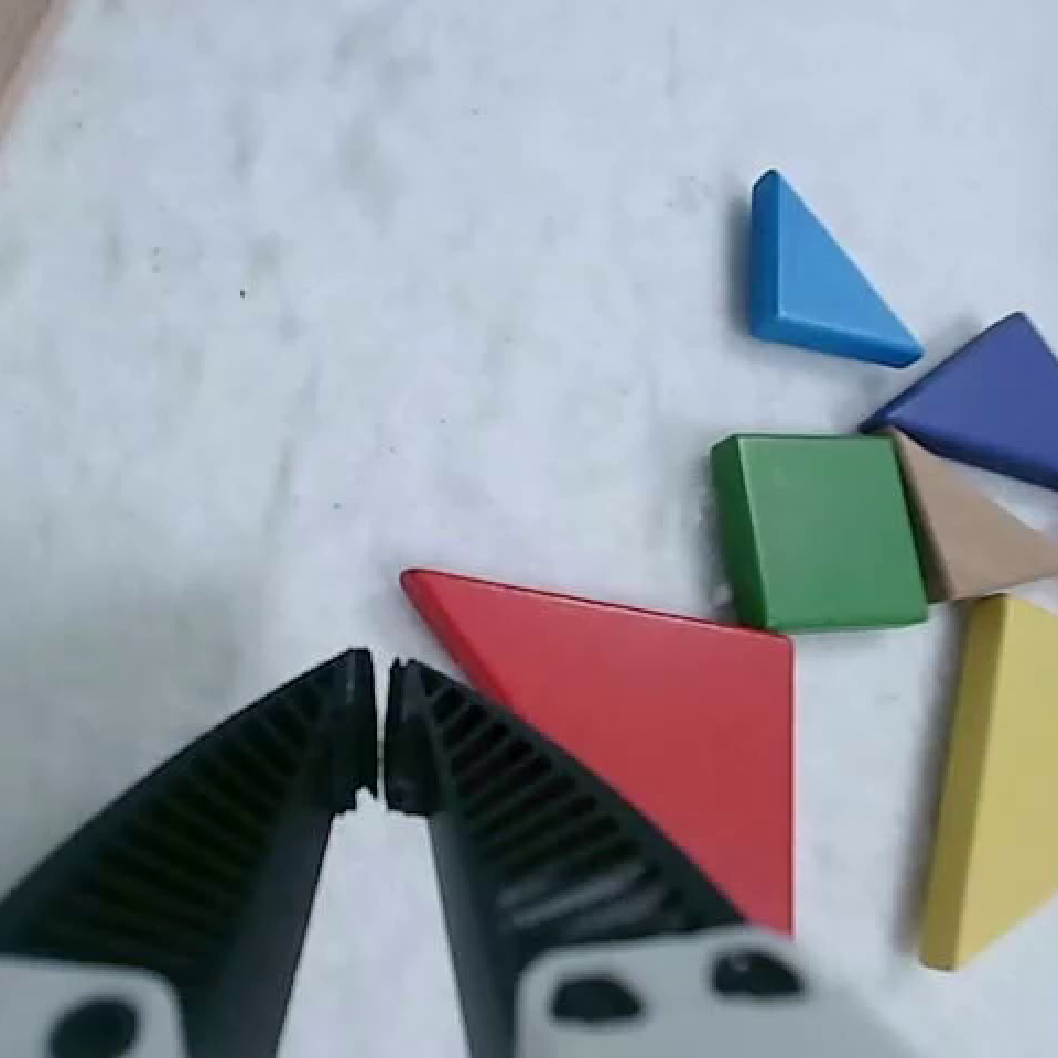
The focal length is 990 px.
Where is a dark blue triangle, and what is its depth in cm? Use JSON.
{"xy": [1001, 408], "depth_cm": 19.9}
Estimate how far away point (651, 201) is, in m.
0.197
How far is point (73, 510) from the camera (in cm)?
15.1
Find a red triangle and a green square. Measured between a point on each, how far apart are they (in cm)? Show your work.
Red triangle: at (668, 704), depth ≈ 16.3 cm
Green square: at (816, 523), depth ≈ 17.7 cm
Offset across the image ≈ 4.2 cm
Depth offset = 17.7 − 16.3 = 1.4 cm
Straight-line distance = √(offset across the image² + depth offset²) = √(4.2² + 1.4²) = 4.4 cm
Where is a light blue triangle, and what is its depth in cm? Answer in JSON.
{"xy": [816, 303], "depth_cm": 19.4}
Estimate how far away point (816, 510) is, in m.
0.177
